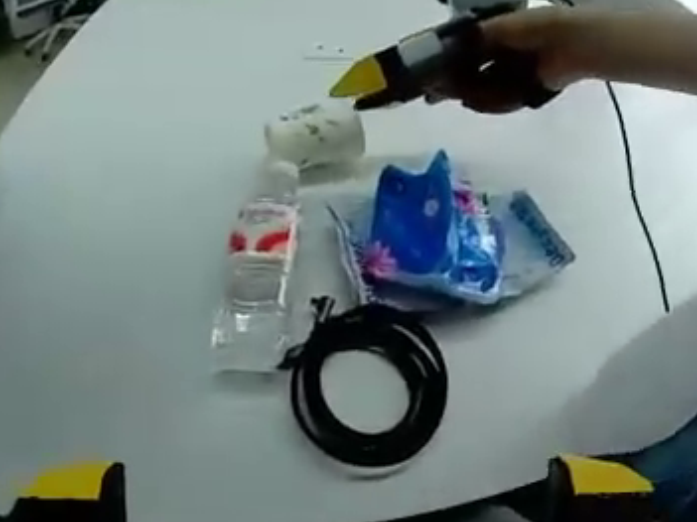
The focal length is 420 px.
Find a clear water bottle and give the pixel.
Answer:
(255, 270)

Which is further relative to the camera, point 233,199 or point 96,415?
point 233,199

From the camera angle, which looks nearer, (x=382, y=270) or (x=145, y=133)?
(x=382, y=270)

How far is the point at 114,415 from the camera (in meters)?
0.251

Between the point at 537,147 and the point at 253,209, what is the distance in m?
0.381

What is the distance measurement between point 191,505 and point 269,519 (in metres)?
0.052

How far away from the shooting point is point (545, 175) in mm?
458

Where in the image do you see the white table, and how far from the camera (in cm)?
[84, 187], 37.6 cm

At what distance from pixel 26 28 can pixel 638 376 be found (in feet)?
11.772

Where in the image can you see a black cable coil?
(370, 388)

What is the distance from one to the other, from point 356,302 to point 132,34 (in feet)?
2.165

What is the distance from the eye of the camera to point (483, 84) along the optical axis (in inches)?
12.49

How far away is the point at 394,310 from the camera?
0.978ft

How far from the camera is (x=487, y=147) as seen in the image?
473 mm

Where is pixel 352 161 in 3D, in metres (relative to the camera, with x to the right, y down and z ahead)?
(0.004, -0.103, 0.428)

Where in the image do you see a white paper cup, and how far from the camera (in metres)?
(316, 133), 0.371 metres

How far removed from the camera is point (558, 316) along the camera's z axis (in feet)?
1.115

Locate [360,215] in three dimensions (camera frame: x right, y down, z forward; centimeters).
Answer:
(1.1, -4.1, 37.5)

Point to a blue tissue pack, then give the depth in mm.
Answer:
[453,231], 320 mm

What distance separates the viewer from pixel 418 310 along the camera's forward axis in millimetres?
315

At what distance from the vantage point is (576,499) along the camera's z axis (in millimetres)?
75

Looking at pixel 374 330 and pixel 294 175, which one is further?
pixel 294 175
